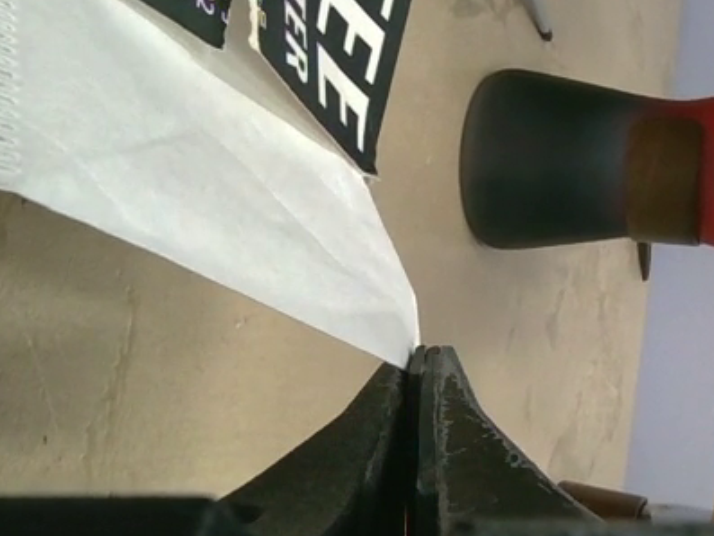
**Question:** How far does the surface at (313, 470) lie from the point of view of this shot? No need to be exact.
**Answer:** Close to 0.09 metres.

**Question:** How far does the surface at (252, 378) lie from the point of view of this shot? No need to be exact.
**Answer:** Close to 0.24 metres.

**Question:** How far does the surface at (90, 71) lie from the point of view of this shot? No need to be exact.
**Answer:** Close to 0.11 metres.

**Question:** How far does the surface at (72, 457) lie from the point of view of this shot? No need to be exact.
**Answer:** Close to 0.19 metres.

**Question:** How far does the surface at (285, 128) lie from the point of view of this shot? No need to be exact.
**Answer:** Close to 0.14 metres.

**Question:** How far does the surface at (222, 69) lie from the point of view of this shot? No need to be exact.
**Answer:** Close to 0.13 metres.

